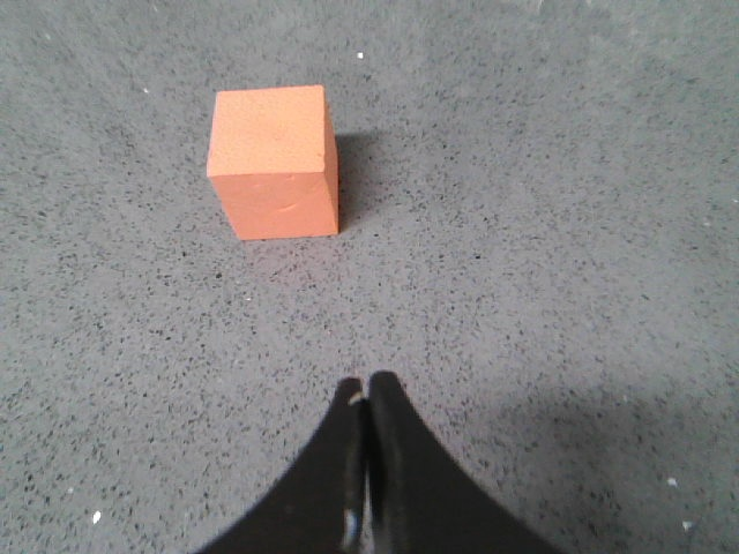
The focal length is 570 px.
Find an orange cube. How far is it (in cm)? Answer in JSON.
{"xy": [273, 164], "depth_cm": 28.6}
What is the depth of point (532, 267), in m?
0.32
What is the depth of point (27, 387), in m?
0.30
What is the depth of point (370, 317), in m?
0.31
